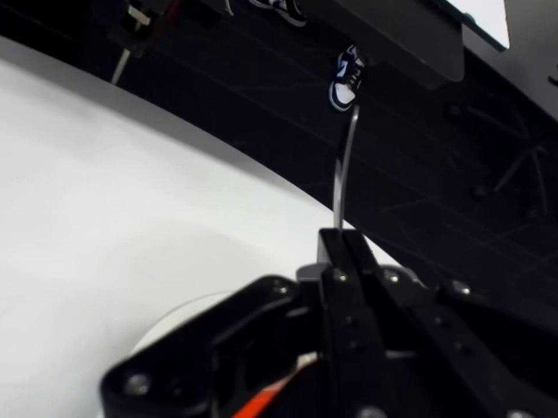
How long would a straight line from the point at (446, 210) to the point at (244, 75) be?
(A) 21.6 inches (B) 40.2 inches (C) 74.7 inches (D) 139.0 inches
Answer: B
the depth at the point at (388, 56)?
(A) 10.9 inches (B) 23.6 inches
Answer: A
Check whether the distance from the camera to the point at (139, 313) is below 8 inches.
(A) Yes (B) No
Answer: B
